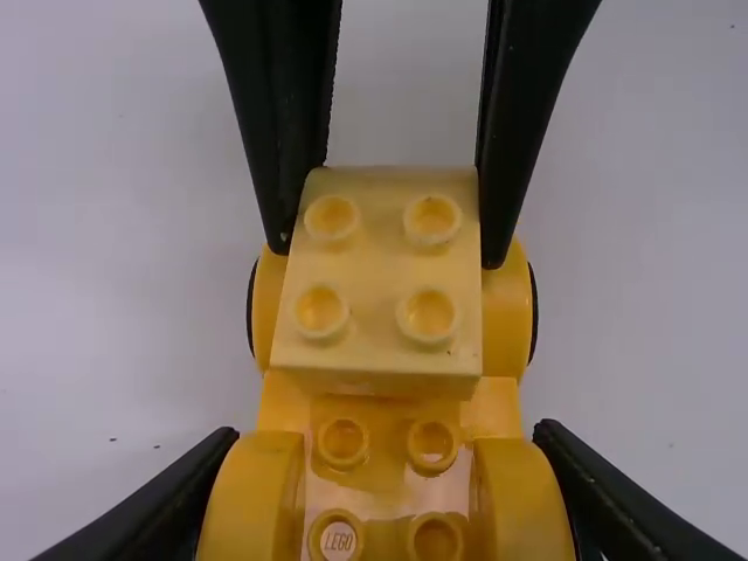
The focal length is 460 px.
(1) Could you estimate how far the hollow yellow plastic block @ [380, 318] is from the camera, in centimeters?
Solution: roughly 7.6 cm
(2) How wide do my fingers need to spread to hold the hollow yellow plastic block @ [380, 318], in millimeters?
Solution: roughly 34 mm
